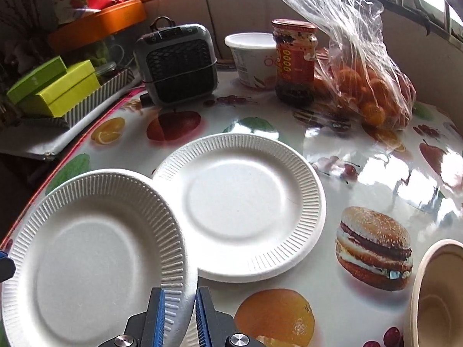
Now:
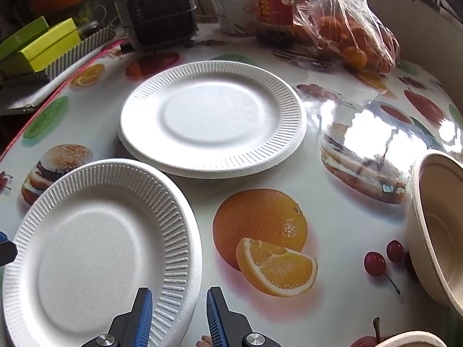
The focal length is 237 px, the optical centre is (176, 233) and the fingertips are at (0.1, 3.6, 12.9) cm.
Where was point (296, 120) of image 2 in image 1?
[316, 211]
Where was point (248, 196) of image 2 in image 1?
[265, 296]
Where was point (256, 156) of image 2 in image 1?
[276, 257]
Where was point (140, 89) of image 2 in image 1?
[164, 166]
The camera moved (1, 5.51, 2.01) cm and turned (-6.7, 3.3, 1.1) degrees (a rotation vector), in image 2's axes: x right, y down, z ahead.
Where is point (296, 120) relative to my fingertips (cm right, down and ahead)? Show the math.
Match in image 1: (316, 211)
Lens distortion: too large to triangulate
Estimated depth ≈ 17.1 cm
Right of the camera ≈ 10.5 cm
Down from the camera ≈ -9.9 cm
Offset = (right, down, depth) − fingertips = (10.5, -9.9, 17.1) − (0.1, 3.6, 12.9) = (10.4, -13.5, 4.2) cm
Would the fingertips close on that exact spot? no
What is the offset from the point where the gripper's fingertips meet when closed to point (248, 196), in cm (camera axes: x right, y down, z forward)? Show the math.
Match in image 1: (265, 296)
Lens distortion: too large to triangulate
Estimated depth ≈ 16.5 cm
Right of the camera ≈ 5.2 cm
Down from the camera ≈ -2.6 cm
Offset = (right, down, depth) − fingertips = (5.2, -2.6, 16.5) − (0.1, 3.6, 12.9) = (5.1, -6.2, 3.6) cm
Would the fingertips close on that exact spot? no
